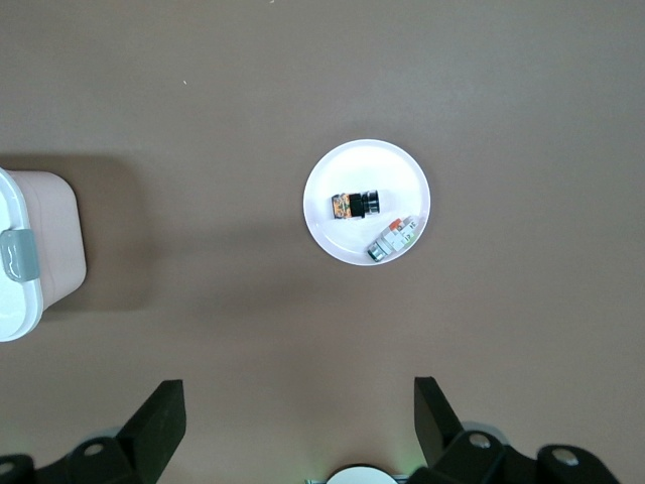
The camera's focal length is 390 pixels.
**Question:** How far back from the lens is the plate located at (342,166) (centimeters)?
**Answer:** 57.1 centimeters

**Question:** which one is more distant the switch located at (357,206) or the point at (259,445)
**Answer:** the point at (259,445)

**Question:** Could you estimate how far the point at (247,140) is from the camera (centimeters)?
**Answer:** 57.8 centimeters

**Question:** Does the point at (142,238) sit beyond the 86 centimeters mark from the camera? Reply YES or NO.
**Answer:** NO

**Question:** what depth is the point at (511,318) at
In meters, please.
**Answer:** 0.610 meters

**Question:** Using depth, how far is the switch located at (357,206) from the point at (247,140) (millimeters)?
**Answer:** 190 millimeters

